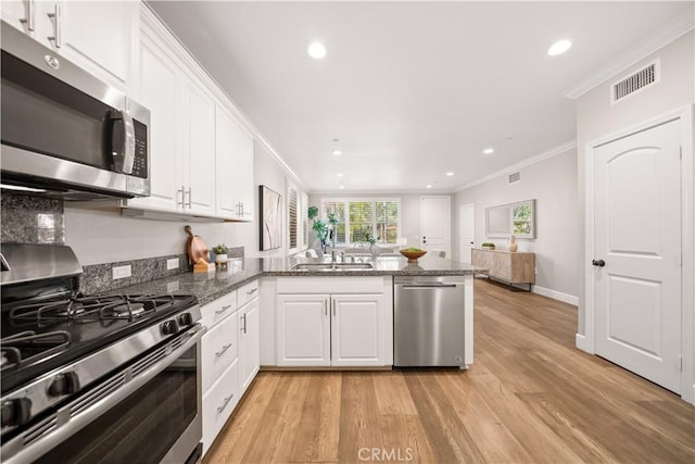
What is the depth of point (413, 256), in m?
2.947
